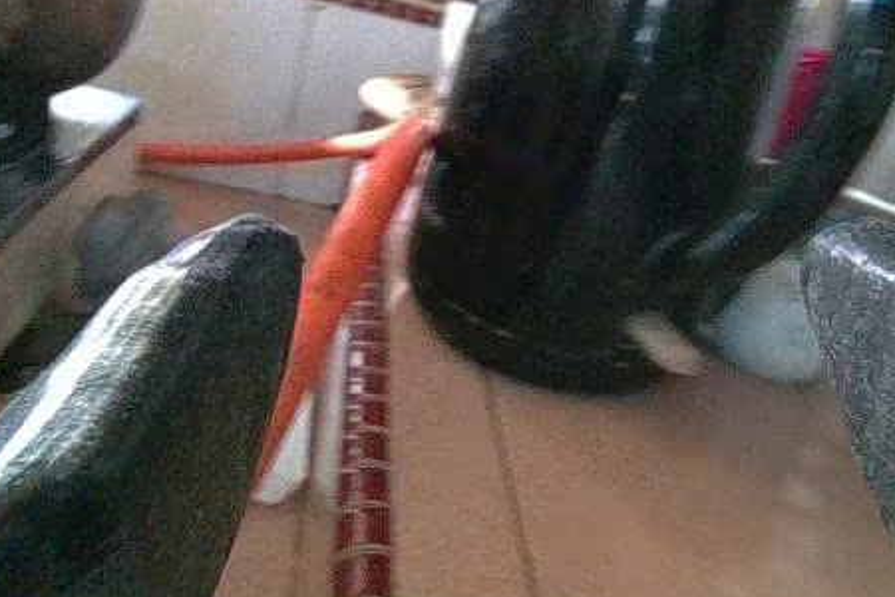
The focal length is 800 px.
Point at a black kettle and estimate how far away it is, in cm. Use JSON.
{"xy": [593, 22], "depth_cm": 31.6}
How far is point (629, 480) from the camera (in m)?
0.310
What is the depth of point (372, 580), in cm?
22.3
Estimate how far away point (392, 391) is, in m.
0.319
